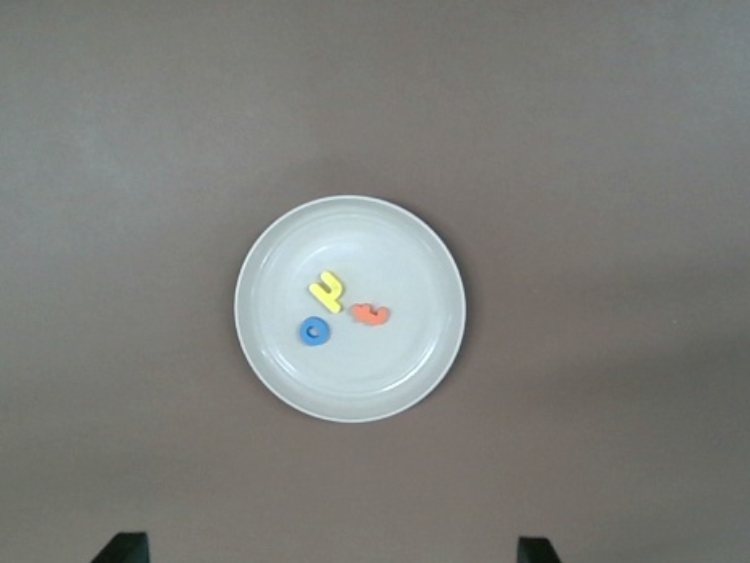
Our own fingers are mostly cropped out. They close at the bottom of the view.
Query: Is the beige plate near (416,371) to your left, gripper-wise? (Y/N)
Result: N.
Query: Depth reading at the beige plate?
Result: ~22.0 in.
